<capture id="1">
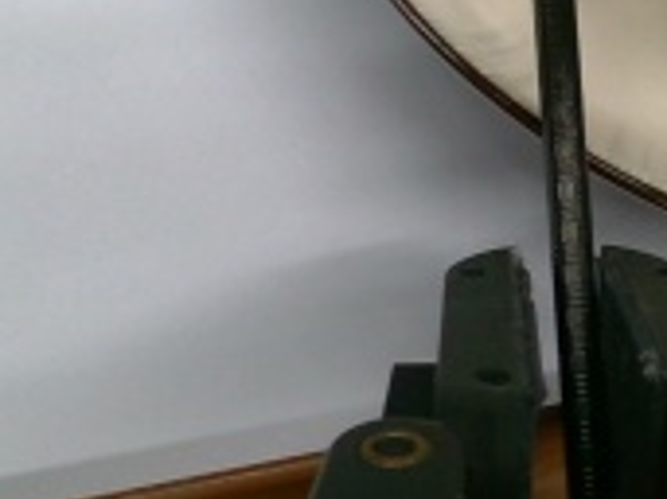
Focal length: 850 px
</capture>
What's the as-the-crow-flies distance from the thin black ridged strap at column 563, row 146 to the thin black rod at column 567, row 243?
0.4 inches
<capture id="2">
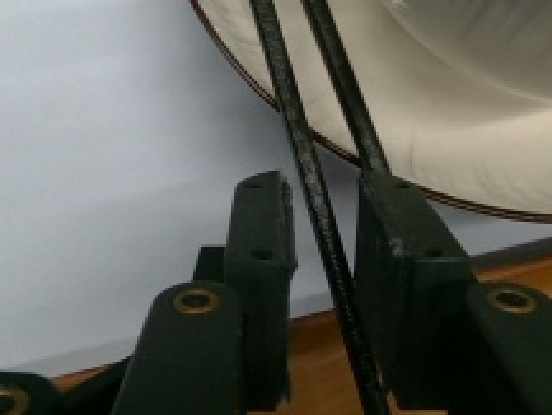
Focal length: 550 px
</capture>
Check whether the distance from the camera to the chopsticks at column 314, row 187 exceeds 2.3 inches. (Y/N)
Y
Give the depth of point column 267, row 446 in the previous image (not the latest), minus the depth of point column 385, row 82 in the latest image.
-1.3 inches
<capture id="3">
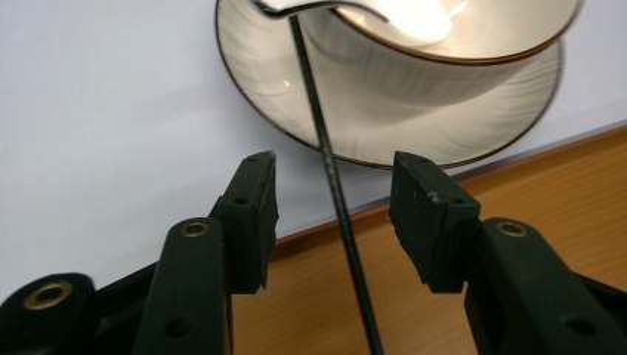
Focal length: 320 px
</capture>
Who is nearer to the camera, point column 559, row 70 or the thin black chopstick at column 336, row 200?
the thin black chopstick at column 336, row 200
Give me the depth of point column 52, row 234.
5.9 inches
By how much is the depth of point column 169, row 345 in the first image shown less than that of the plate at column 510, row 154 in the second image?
0.9 inches
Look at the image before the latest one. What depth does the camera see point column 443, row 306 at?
3.0 inches
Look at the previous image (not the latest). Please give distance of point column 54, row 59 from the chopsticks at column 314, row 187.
3.7 inches
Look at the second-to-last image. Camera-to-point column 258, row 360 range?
3.1 inches
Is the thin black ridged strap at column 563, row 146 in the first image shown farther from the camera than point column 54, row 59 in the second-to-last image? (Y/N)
N
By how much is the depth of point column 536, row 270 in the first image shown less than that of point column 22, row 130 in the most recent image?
1.5 inches
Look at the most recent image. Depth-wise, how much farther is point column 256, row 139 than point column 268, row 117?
1.2 inches
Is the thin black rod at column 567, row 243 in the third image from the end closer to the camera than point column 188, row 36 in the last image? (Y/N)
Y
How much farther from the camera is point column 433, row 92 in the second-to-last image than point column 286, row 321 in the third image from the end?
1.2 inches
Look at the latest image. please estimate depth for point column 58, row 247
5.8 inches
